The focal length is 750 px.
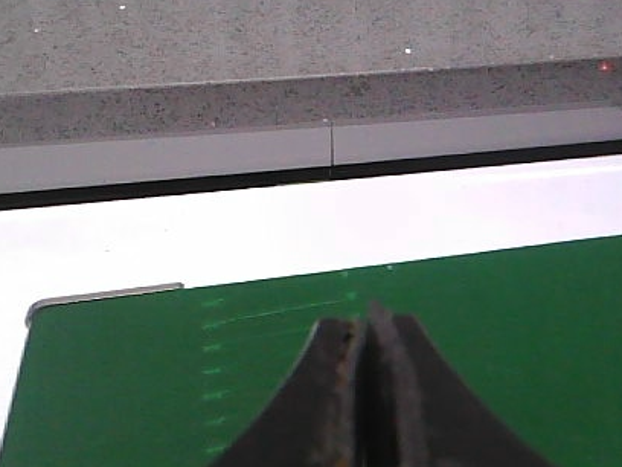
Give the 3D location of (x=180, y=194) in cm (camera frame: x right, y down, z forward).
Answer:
(-10.4, -3.2, 60.8)

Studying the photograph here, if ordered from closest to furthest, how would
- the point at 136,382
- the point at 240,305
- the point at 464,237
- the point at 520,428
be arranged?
the point at 520,428
the point at 136,382
the point at 240,305
the point at 464,237

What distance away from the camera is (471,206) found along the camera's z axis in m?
0.572

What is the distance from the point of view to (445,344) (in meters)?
0.371

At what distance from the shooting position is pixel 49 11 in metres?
0.652

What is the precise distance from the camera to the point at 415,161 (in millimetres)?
616

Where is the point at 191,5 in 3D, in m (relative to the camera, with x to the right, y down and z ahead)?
(-0.105, -0.200, 0.657)

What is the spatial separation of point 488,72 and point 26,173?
0.360m

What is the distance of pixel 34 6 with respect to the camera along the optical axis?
0.662 m

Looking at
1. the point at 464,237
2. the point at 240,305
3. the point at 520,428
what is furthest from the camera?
the point at 464,237

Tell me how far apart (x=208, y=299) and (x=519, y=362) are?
0.162 meters

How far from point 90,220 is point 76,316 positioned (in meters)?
0.195

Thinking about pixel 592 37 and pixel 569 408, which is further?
pixel 592 37

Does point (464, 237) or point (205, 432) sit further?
point (464, 237)

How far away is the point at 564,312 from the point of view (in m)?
0.382

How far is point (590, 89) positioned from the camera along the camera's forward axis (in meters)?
0.572

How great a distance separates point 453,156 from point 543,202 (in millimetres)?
86

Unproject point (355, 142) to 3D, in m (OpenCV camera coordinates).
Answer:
(0.036, -0.073, 0.597)

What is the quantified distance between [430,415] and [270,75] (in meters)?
0.486

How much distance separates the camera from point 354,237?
54.9 cm

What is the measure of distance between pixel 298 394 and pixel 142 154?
516mm

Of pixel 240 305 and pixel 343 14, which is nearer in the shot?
pixel 240 305

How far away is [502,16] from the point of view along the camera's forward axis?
0.620 metres
